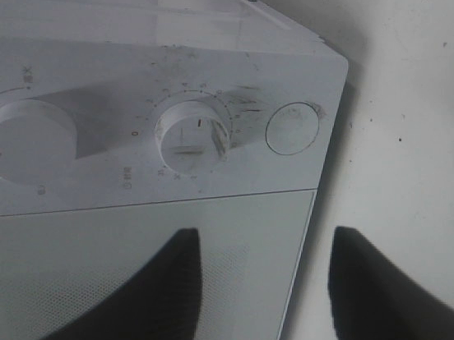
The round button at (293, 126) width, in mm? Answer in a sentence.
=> That'd be about 35 millimetres.
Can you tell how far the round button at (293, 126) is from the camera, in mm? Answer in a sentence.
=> I'd estimate 248 millimetres.
